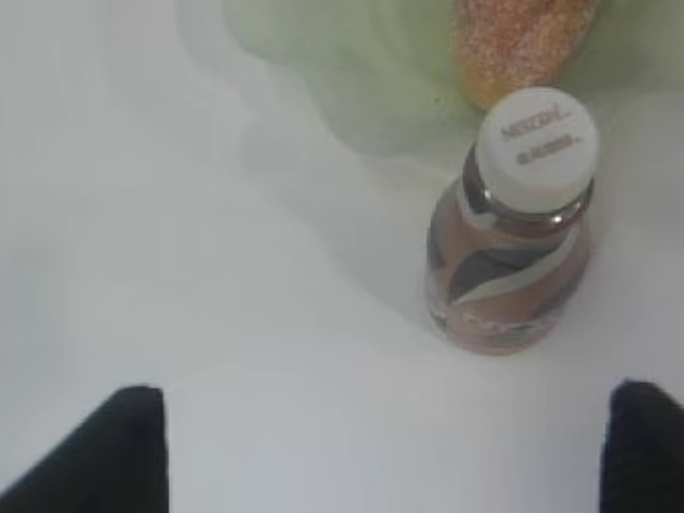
the point at 397,1 distance from viewpoint - 453 mm
viewer distance to the point at 332,87 - 401 mm
the point at 314,43 camera depth - 426 mm
